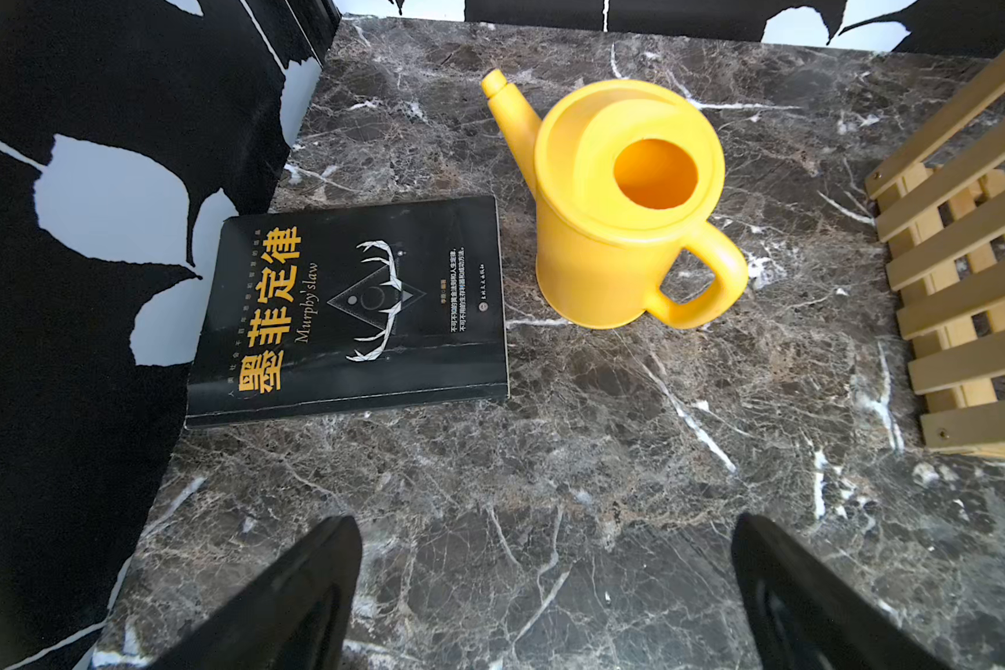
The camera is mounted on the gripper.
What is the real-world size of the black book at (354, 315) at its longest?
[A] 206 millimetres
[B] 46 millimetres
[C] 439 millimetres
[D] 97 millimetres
A
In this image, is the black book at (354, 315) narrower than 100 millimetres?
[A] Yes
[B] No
B
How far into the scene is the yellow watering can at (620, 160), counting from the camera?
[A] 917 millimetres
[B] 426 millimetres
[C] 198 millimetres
C
